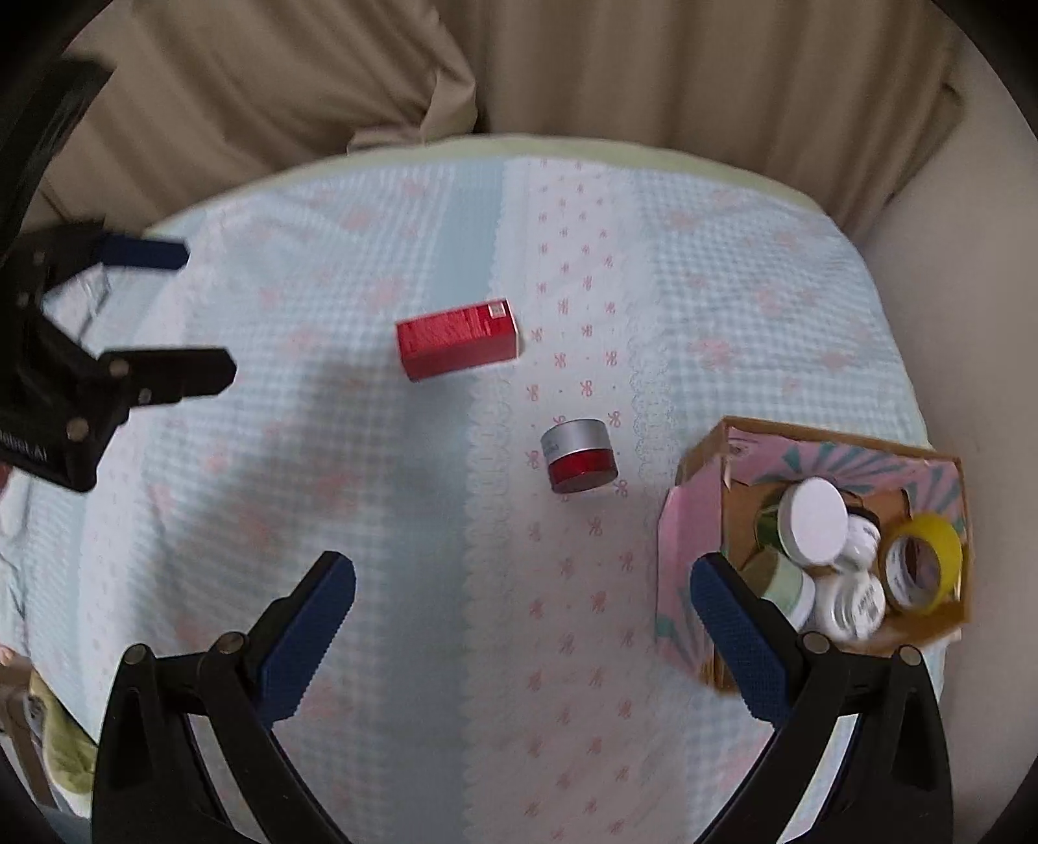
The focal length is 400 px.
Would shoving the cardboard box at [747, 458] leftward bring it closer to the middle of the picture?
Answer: yes
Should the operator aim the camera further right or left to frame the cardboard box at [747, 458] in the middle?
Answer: right
